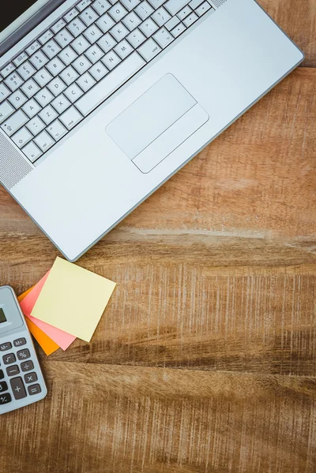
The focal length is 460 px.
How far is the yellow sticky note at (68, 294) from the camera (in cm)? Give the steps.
Edges: (43, 285), (103, 313)
Real size ≈ 9.9 cm
Apparent size = √((103 - 43)² + (313 - 285)²) = 66 px
Depth = focal length · real size / apparent size = 460 · 9.9 / 66 = 69.0 cm
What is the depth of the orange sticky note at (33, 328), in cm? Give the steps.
Edges: (23, 293), (51, 354)
Real size ≈ 10.1 cm
Apparent size = √((51 - 23)² + (354 - 293)²) = 67 px
Depth = focal length · real size / apparent size = 460 · 10.1 / 67 = 69.3 cm
